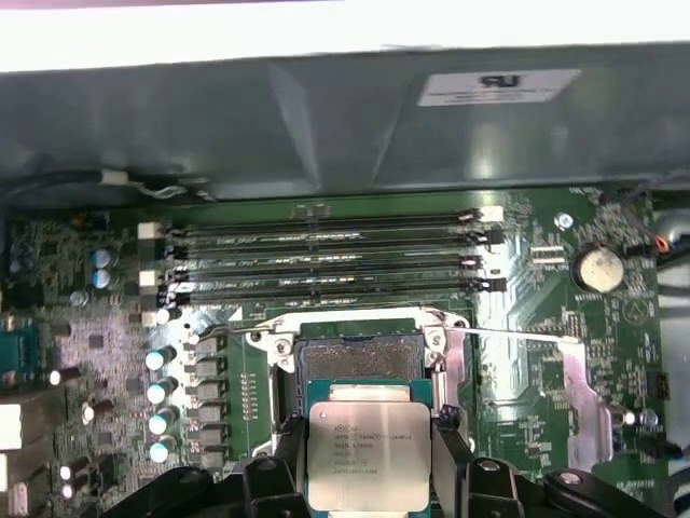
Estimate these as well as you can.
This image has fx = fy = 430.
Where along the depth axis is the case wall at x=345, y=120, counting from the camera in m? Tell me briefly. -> Close to 0.108 metres.
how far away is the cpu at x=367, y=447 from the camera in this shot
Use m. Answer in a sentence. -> Its depth is about 0.150 metres.
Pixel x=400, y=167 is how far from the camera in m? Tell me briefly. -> Depth: 0.162 metres.
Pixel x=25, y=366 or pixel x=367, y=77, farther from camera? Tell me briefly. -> Farther: pixel x=25, y=366
